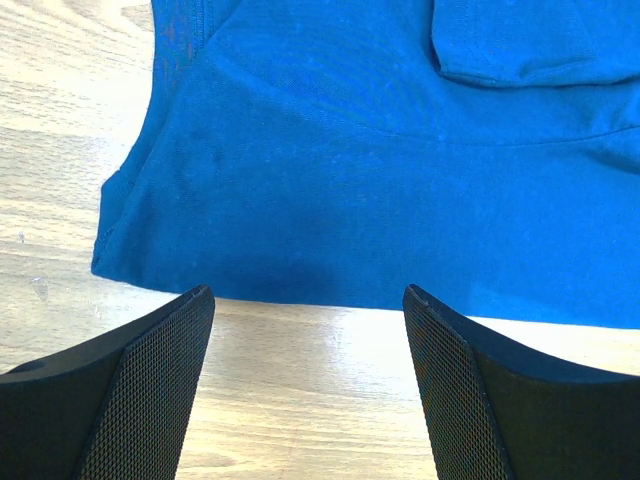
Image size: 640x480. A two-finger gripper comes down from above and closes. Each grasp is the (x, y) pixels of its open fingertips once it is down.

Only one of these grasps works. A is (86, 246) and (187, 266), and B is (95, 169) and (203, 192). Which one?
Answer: B

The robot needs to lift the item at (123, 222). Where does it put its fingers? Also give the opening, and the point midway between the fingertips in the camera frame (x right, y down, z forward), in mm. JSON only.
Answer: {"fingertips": [[106, 171], [192, 216]], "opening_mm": 43, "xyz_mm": [-78, -23, 176]}

